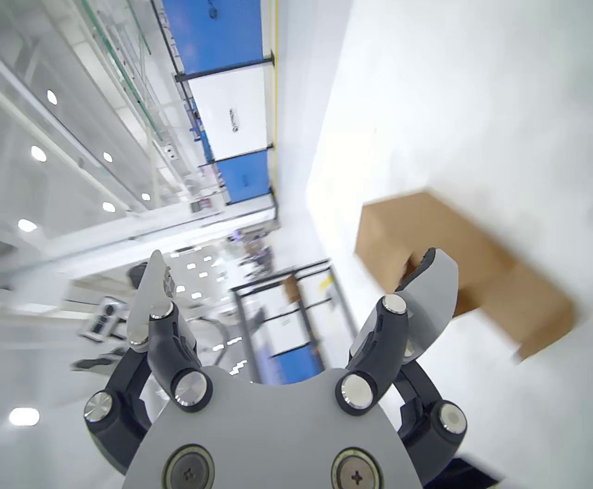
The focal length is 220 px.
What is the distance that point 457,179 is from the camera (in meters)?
0.206

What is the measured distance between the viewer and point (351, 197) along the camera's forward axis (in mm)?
444

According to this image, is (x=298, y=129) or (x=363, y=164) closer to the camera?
(x=363, y=164)

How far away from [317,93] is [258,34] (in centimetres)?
114.7

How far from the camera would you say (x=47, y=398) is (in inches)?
104.63

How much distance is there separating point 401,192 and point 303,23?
2299 millimetres

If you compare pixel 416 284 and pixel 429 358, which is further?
pixel 429 358

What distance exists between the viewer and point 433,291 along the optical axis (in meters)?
0.082

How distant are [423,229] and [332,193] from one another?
1.150 feet

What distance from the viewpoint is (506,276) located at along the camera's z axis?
17.2 cm

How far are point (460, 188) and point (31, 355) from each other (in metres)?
4.545

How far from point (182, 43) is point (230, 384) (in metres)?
3.103

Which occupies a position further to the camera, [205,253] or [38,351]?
[205,253]

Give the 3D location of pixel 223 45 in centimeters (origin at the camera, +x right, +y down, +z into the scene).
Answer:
(-60.5, -210.6, 228.1)

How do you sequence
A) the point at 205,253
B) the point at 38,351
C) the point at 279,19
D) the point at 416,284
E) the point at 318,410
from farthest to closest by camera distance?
the point at 205,253, the point at 38,351, the point at 279,19, the point at 416,284, the point at 318,410

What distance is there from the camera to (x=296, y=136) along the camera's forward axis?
267.9 cm

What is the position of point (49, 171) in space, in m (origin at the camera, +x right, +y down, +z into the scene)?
(-3.537, -1.090, 3.277)

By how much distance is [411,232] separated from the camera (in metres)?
0.201

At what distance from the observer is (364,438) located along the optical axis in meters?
0.051

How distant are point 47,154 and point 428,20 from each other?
4.870 m

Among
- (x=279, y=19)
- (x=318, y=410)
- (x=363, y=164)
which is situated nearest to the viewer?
(x=318, y=410)

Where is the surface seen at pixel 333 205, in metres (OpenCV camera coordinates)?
(0.129, -0.088, 0.554)

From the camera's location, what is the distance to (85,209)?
3.890m
